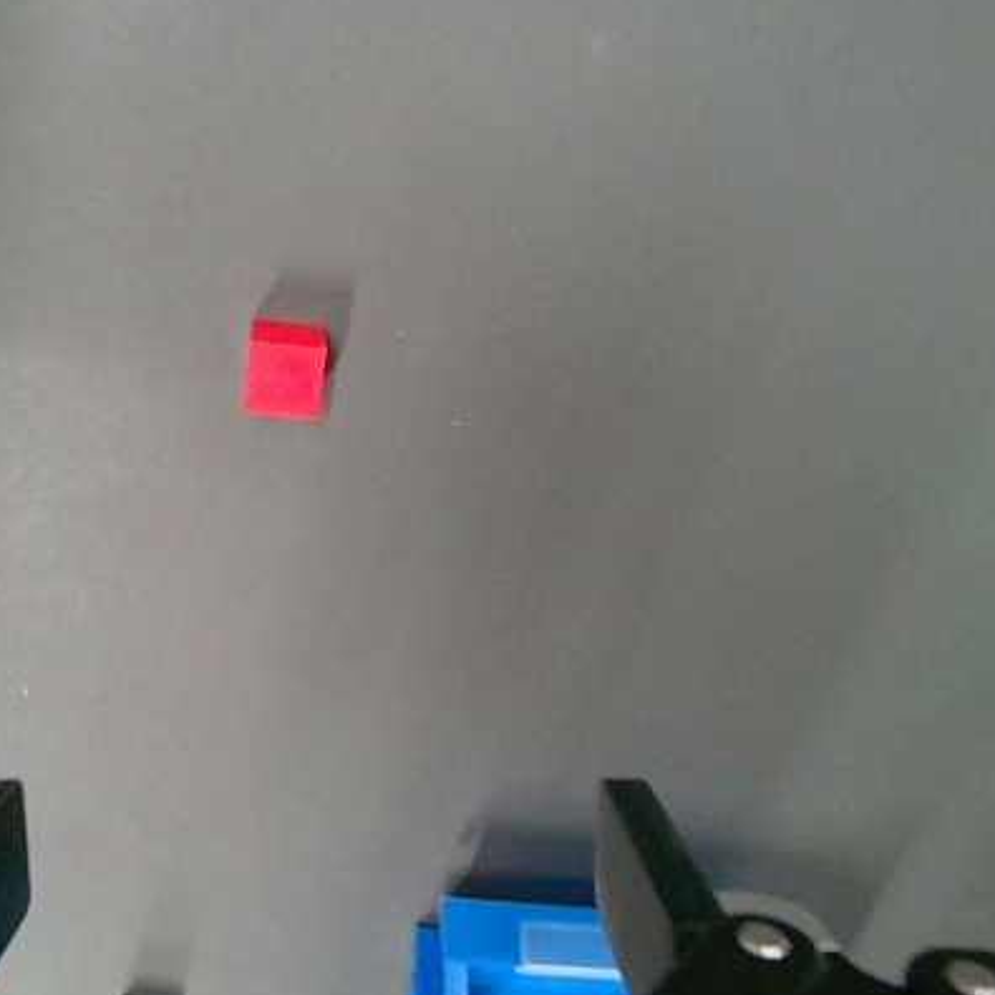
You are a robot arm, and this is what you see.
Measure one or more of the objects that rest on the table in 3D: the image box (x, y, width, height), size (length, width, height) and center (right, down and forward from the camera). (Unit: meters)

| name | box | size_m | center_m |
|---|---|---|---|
| red cube | [242, 317, 85, 104] | [0.041, 0.036, 0.029] | [-0.101, -0.063, 0.460] |

